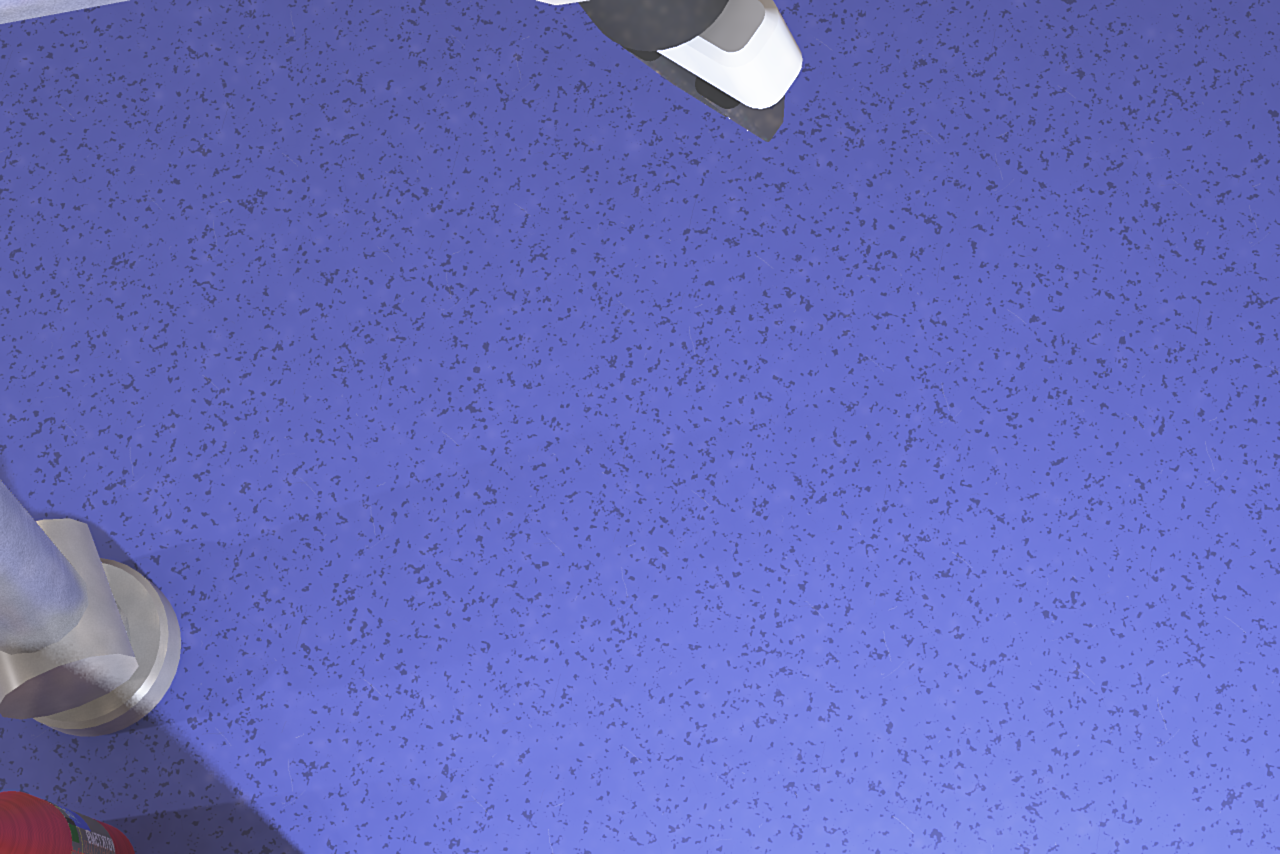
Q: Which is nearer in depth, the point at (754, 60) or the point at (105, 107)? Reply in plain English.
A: It looks like the point at (754, 60) is nearer.
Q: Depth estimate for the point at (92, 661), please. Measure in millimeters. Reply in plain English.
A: That's 1125 mm.
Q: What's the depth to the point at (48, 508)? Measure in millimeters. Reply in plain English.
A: Somewhere near 1288 mm.
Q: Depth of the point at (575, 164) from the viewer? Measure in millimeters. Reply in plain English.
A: Depth: 1343 mm.
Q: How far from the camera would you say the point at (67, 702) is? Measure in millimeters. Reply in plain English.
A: 1170 mm, roughly.
